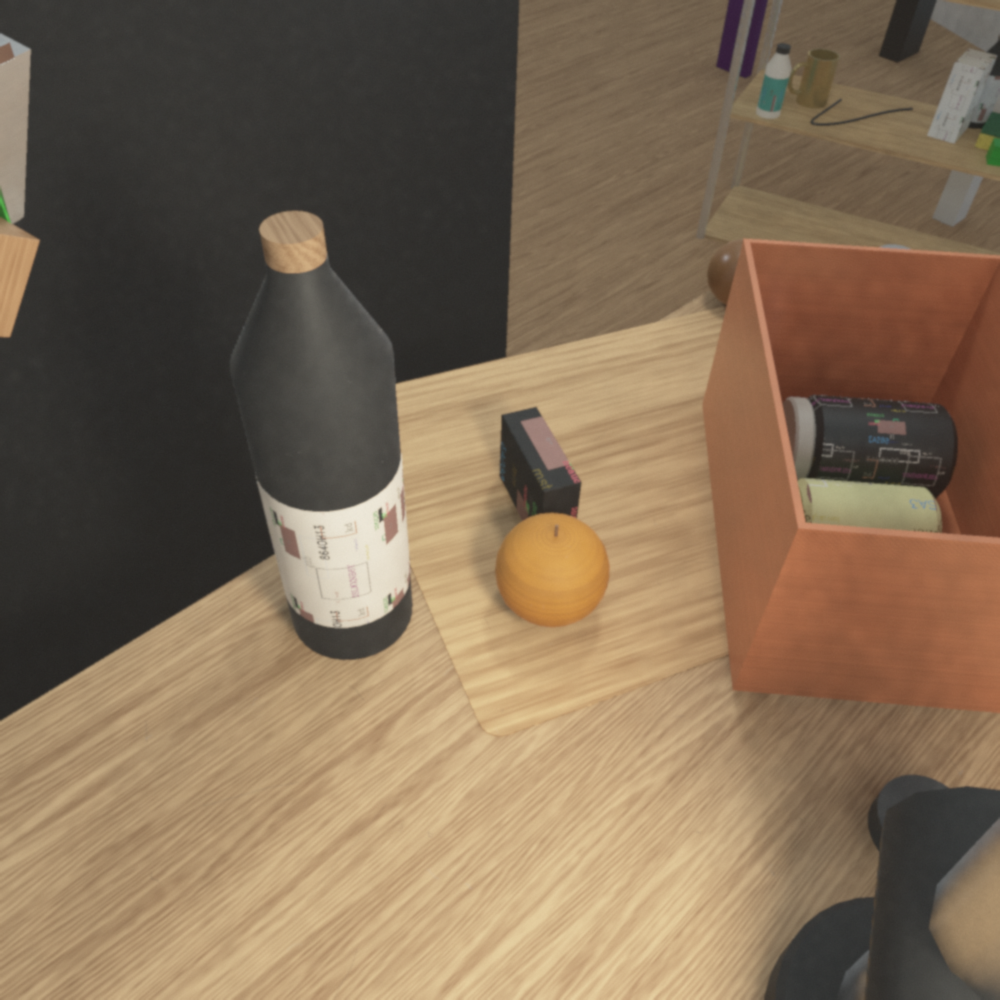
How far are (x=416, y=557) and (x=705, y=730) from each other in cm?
24.7

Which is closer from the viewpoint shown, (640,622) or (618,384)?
(640,622)

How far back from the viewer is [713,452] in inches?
29.73

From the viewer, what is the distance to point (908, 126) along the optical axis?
201.8 cm

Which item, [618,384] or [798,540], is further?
[618,384]

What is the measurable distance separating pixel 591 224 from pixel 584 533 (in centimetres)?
183.9

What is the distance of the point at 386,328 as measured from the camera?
115.3 centimetres

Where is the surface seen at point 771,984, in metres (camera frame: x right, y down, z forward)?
(0.145, 0.259, 0.481)

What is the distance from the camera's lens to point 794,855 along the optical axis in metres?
0.546

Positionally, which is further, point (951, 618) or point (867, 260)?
point (867, 260)

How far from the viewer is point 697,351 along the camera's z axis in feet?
2.884

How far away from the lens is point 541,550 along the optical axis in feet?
1.995

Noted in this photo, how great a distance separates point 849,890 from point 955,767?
120mm

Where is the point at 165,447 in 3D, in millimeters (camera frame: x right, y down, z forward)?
(-375, -59, 1011)

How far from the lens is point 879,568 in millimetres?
516

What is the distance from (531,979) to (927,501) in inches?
16.67

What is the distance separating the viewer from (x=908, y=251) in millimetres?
694
